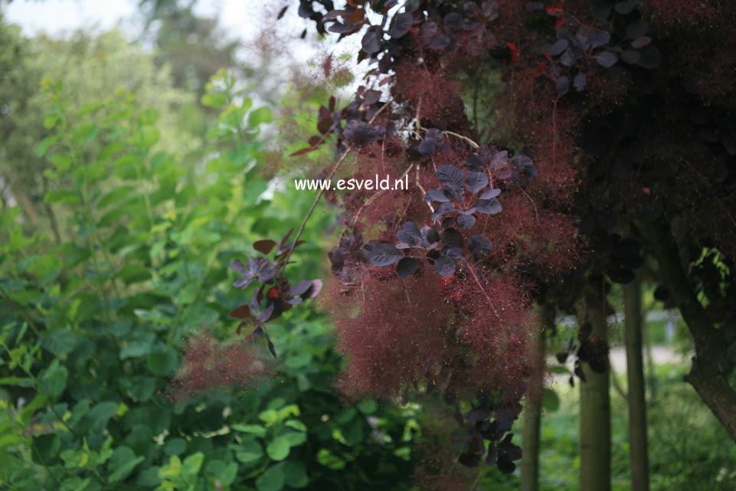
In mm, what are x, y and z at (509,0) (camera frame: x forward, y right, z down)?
(1605, 307, -532)

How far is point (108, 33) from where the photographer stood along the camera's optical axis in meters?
8.31

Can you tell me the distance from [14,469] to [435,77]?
1.55 m

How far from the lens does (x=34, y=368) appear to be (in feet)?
8.30

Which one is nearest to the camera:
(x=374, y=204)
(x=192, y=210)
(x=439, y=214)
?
(x=439, y=214)

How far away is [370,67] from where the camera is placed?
1.74 metres

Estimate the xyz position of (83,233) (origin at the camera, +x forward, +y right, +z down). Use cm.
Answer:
(249, -95, -4)

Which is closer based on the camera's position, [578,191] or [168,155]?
[578,191]

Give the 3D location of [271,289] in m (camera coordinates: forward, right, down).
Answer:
(1.52, -0.20, 0.09)

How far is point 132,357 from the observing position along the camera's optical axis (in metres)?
2.60

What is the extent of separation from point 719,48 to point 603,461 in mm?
1243

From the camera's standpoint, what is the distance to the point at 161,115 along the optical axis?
7949mm

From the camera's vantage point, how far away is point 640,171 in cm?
163

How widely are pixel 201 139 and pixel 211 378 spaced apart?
28.2 feet

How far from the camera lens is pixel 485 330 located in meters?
1.20

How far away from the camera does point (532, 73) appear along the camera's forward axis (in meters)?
1.56

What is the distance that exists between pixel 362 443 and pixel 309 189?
1.20 meters

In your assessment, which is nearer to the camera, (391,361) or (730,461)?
(391,361)

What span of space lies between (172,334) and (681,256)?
154cm

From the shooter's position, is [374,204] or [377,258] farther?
[374,204]

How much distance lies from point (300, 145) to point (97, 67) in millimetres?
6184

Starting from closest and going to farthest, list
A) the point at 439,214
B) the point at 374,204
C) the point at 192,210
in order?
the point at 439,214
the point at 374,204
the point at 192,210

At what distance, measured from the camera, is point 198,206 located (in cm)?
260
